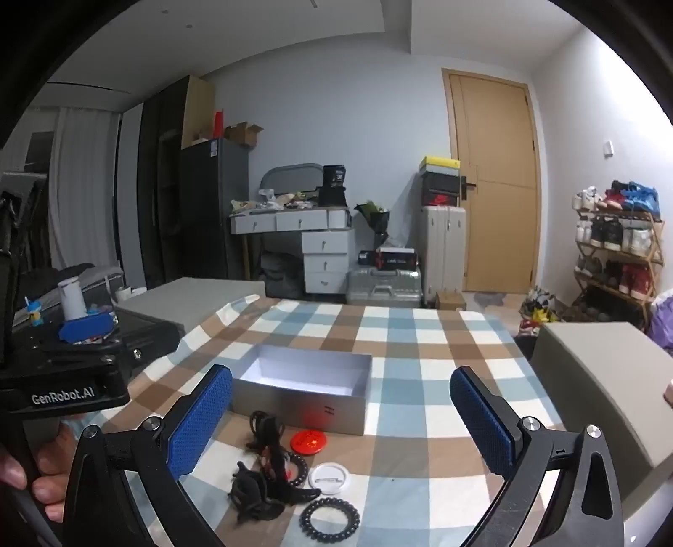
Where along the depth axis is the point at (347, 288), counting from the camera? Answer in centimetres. roughly 164.9cm
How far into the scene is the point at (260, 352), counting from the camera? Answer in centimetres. roughly 38.5cm
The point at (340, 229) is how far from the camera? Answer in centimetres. roughly 181.6cm
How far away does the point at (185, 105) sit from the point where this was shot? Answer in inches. roughly 65.5in
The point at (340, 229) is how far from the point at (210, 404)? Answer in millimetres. roughly 1799mm
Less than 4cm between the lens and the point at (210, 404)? nope
